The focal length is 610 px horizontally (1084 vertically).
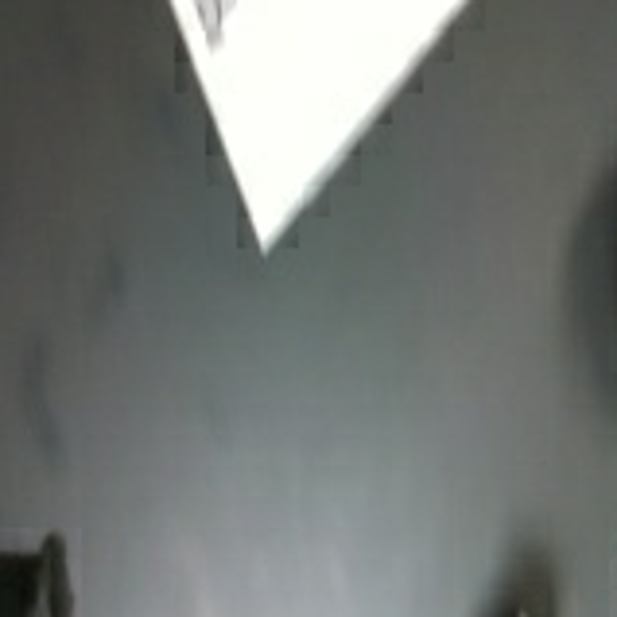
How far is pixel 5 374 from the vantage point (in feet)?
0.628

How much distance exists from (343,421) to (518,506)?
0.072 meters

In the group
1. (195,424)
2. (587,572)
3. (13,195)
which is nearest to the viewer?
(13,195)

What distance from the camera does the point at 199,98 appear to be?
189 mm

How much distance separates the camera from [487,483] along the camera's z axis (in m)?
0.228

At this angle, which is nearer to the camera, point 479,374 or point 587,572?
point 479,374

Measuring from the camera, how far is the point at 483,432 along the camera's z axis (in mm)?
224

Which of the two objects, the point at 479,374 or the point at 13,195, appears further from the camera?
the point at 479,374

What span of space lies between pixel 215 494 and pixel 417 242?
0.084m

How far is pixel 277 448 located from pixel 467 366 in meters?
0.069

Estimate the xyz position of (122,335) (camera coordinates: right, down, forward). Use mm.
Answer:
(-59, 5, 195)

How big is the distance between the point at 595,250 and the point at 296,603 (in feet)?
0.423

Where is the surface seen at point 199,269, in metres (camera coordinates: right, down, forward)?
(-0.035, -0.007, 0.196)

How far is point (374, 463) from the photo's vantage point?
219 millimetres

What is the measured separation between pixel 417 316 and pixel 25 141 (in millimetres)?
129

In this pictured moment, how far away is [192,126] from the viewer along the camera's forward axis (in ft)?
0.620

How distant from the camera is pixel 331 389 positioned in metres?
0.211

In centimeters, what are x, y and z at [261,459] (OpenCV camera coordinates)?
(-1.6, 2.9, 21.1)

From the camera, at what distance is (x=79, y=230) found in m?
0.188

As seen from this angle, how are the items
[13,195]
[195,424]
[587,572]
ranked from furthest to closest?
1. [587,572]
2. [195,424]
3. [13,195]

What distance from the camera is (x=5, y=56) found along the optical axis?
0.175 metres

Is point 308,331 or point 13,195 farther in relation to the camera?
point 308,331

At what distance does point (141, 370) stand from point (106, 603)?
4.9cm
